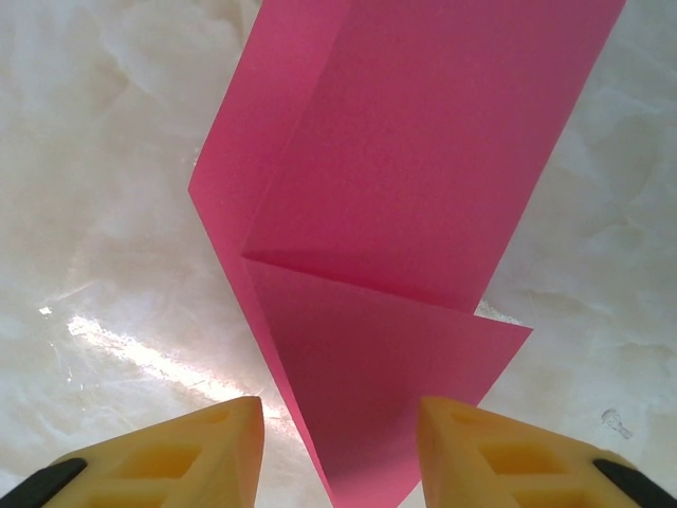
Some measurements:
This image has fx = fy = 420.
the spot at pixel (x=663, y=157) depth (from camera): 130 mm.
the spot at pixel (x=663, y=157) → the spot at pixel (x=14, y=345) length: 208 mm.
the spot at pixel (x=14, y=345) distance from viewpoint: 122 mm.
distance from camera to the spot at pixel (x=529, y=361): 136 mm.
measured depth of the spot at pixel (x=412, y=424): 102 mm.
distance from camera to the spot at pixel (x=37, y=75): 111 mm.
